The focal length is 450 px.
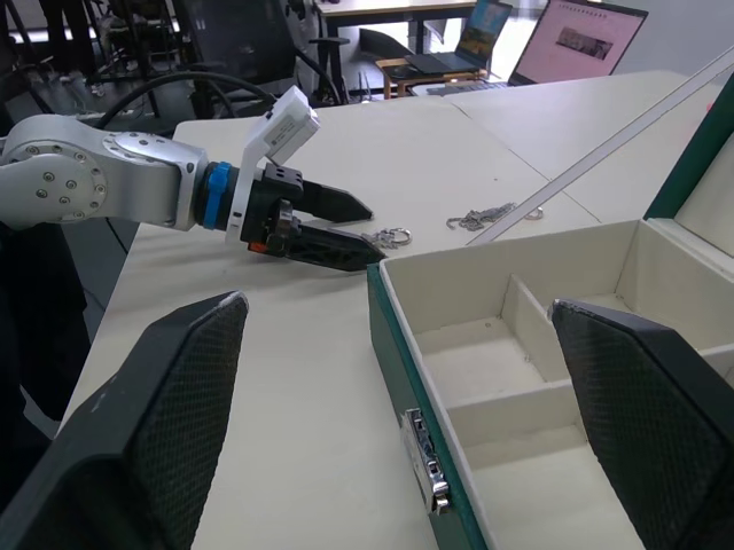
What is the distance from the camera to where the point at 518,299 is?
0.861 feet

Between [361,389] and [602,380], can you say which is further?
[361,389]

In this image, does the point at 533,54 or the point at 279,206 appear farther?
the point at 533,54

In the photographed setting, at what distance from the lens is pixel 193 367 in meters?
0.07

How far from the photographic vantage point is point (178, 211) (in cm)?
31.7

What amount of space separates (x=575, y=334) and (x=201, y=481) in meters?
0.08

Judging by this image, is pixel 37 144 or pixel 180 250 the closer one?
pixel 37 144

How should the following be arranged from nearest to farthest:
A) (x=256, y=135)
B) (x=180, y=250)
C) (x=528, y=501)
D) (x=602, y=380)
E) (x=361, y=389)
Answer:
1. (x=602, y=380)
2. (x=528, y=501)
3. (x=361, y=389)
4. (x=256, y=135)
5. (x=180, y=250)

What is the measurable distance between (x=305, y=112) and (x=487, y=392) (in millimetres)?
207

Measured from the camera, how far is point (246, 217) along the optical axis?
31.6 cm

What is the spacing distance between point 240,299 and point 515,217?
19.4cm

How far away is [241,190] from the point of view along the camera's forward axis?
0.31 m

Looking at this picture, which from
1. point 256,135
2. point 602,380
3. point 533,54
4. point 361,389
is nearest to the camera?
point 602,380

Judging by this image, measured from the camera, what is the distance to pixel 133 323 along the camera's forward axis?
0.993 ft

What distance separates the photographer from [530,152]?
497 millimetres

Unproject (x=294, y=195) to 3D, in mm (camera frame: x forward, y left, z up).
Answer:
(326, 53, 59)

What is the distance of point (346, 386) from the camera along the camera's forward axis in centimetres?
25.2

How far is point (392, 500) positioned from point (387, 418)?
1.66 inches

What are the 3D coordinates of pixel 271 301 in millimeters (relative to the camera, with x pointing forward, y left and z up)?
(312, 66, -17)

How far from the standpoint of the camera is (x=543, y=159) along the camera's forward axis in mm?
481

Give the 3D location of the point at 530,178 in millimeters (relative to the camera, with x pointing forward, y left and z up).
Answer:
(447, -162, 99)

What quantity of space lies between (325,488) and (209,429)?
14.7cm

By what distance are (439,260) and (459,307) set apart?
0.04 metres
